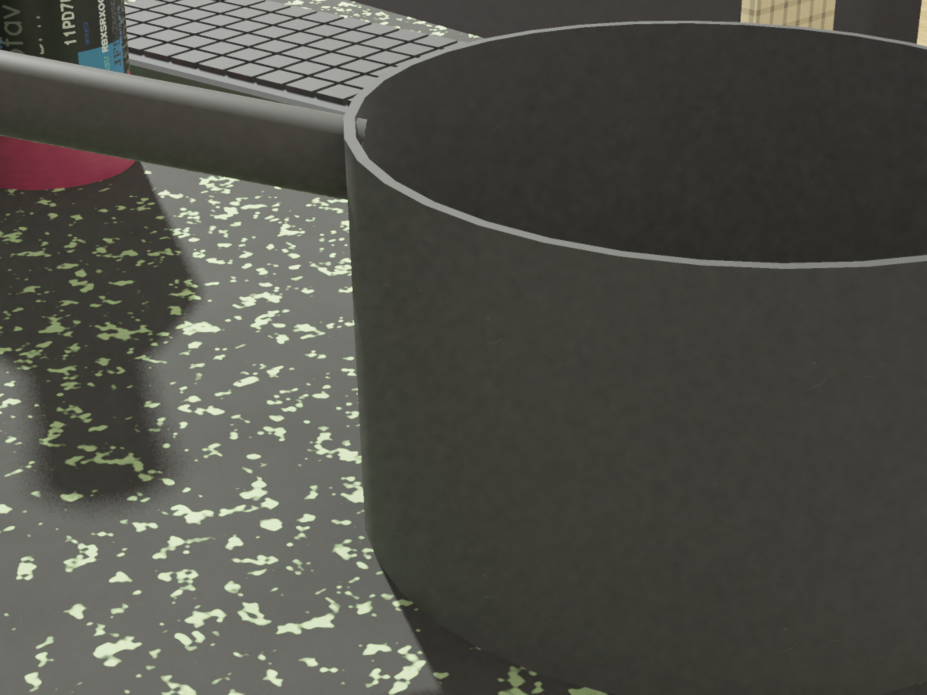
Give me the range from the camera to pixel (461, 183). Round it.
Along the camera's viewing axis, pixel (461, 183) is 53 cm out.
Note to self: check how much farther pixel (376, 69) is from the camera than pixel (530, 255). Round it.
Pixel (376, 69) is more remote from the camera than pixel (530, 255) by 46 cm.
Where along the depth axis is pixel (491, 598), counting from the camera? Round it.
The image puts pixel (491, 598) at a depth of 43 cm.
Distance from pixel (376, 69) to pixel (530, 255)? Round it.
A string stretched from pixel (530, 255) to pixel (376, 69) would measure 48 cm.
